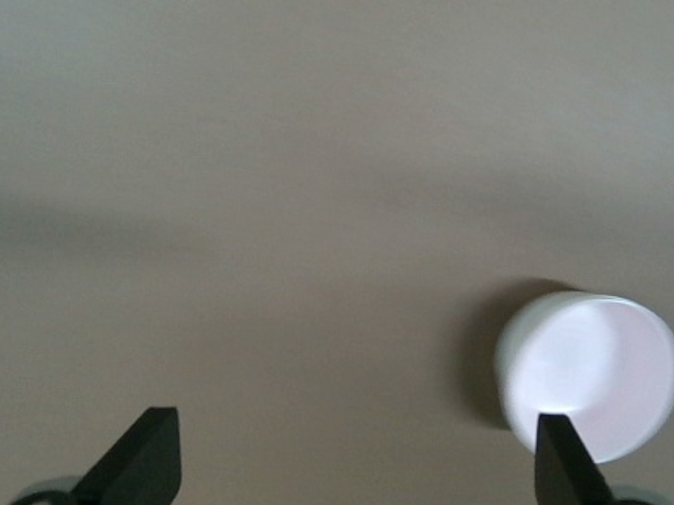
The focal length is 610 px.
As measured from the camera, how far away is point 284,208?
0.393 metres

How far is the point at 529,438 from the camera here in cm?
38.7

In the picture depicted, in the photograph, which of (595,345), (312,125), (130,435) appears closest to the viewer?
(130,435)

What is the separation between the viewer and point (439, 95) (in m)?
0.382

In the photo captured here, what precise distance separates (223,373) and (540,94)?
28.1 cm

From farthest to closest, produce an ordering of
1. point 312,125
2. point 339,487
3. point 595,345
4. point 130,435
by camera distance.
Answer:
point 339,487 → point 595,345 → point 312,125 → point 130,435

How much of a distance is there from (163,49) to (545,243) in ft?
0.912

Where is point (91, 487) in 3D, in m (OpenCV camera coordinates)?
(-0.047, 0.045, 0.125)

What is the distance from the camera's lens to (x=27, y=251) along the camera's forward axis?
38.7 centimetres

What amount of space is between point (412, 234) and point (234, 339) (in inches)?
5.36

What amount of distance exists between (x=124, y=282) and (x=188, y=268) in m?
0.040

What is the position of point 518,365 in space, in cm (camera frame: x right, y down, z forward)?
(12.1, 7.5, 39.6)

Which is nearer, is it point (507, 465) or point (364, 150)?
point (364, 150)

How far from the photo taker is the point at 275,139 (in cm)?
38.2

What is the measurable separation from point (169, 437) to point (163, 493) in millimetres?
13

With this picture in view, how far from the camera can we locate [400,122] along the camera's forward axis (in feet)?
1.262

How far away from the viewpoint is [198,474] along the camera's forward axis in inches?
16.97

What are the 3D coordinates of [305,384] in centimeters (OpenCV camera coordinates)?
(-2.1, 8.9, 42.2)

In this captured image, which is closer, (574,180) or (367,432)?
(574,180)

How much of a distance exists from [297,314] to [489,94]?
193 mm

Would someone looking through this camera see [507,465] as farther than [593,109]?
Yes

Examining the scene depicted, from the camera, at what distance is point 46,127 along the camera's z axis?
1.217ft

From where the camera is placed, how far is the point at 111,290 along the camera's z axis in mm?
397
